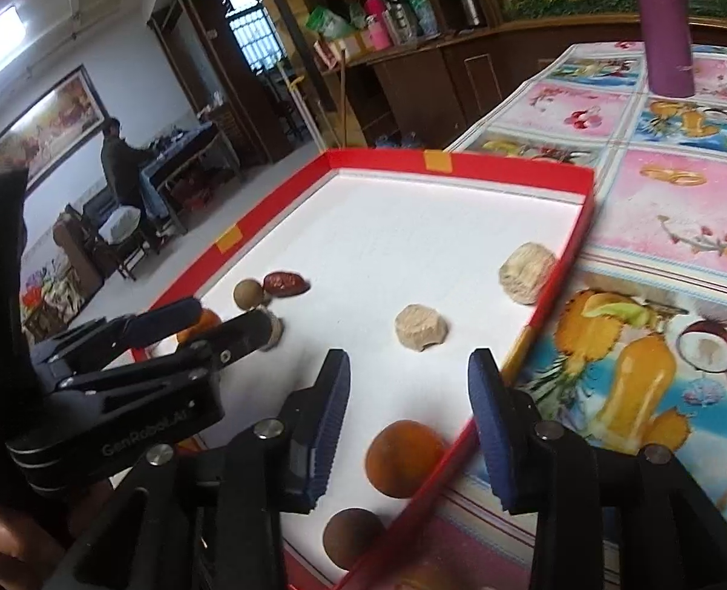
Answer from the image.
How far away does the dark brown ball located at (352,537) sit from the point where this was shot?

0.113 m, roughly.

So how far away from us is the purple flask located at (661,8) in this picture?

0.196 m.

Distance of the red-rimmed white tray located at (442,165) from the lens?

0.268 m or so.

